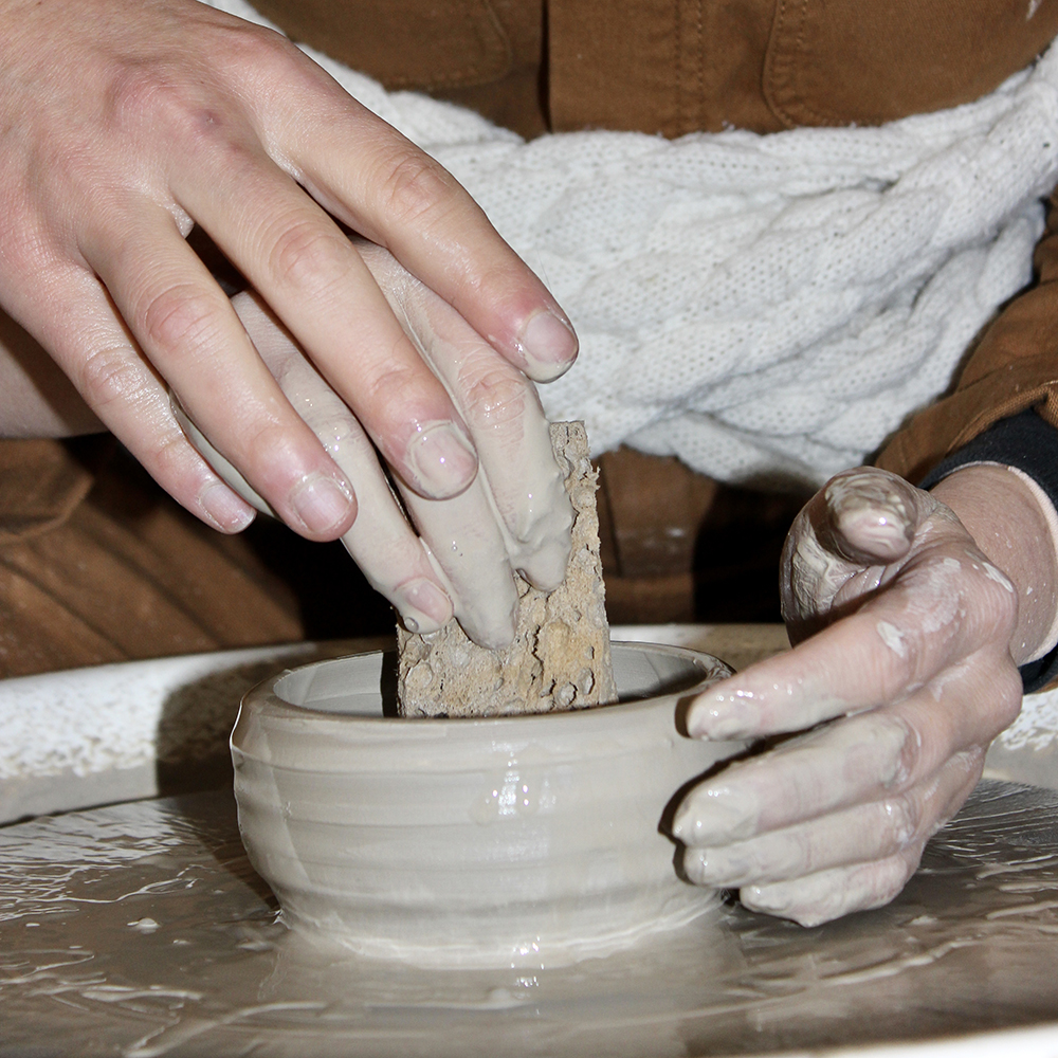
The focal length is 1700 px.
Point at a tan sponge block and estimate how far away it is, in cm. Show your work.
Pixel: (541, 634)
Endpoints: (467, 714), (596, 473)
Size in the image = sqrt((596 - 467)**2 + (714 - 473)**2) = 273 px
True size ~ 8.2 cm
Distance from the camera = focal length * true size / size in the image = 1700 * 8.2 / 273 = 51.1 cm
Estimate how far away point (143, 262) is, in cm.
47.1
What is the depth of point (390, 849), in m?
0.451
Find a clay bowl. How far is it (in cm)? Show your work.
Pixel: (473, 813)
Endpoints: (240, 808), (731, 753)
Size in the image = sqrt((731 - 240)**2 + (808 - 753)**2) = 494 px
True size ~ 13.1 cm
Distance from the camera = focal length * true size / size in the image = 1700 * 13.1 / 494 = 45.1 cm
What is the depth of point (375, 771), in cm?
44.9
